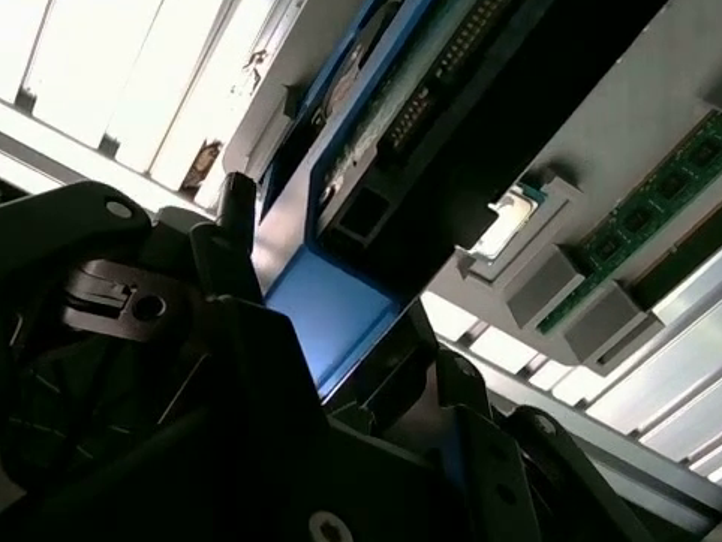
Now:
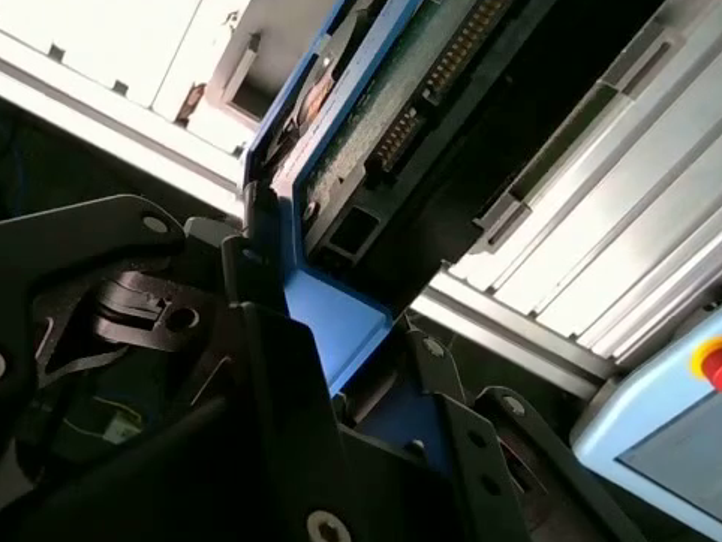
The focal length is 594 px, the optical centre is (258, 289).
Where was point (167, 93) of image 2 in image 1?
[168, 157]
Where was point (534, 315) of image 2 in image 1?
[636, 435]
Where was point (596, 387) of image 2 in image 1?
[712, 521]
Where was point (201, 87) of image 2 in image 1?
[215, 147]
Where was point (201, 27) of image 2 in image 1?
[215, 73]
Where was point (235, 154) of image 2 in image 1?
hidden
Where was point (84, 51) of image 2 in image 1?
[61, 101]
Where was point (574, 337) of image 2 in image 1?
[686, 463]
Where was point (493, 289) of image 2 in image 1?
[585, 403]
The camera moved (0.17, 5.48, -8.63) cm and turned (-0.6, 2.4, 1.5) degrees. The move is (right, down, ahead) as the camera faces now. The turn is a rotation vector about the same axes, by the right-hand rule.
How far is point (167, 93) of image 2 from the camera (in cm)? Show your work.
In image 1: (168, 157)
Lens distortion: small
Without the rotation = (168, 157) rotated by (0.6, -2.4, -1.5) degrees = (139, 152)
Parallax in y = 152 - 93 = 59 px
Pixels from centre = 152 - 289 = -137 px
Depth = (focal length * move down - pixels from centre * move ahead) / parallax = (594 * 5.48 - (-137) * (-8.63)) / 59 = (3255.12 - 1182.31) / 59 = 2072.81 / 59 = 35.1 cm
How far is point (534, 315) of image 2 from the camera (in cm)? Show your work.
In image 1: (636, 435)
Lens distortion: small
Without the rotation = (636, 435) rotated by (0.6, -2.4, -1.5) degrees = (605, 415)
Parallax in y = 415 - 315 = 100 px
Pixels from centre = 415 - 289 = 126 px
Depth = (focal length * move down - pixels from centre * move ahead) / parallax = (594 * 5.48 - 126 * (-8.63)) / 100 = (3255.12 - (-1087.38)) / 100 = 4342.5 / 100 = 43.4 cm
